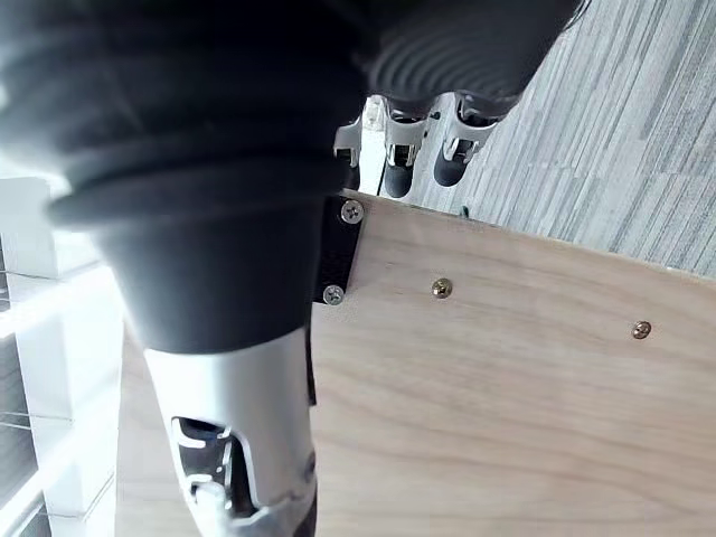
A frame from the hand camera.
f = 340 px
farther item, the spot at pixel column 177, row 361 vs the spot at pixel column 478, row 358 = spot at pixel column 478, row 358
depth of the spot at pixel column 543, row 203 (inches) = 53.1
the spot at pixel column 406, row 150 depth (from camera) (inches) = 7.8
estimated 3D distance, the spot at pixel column 406, row 150 to the spot at pixel column 486, row 348 (inches) = 4.7
direct distance the spot at pixel column 224, row 349–the spot at pixel column 575, row 141 (inches) = 58.3
the spot at pixel column 486, row 348 depth (inches) = 6.5
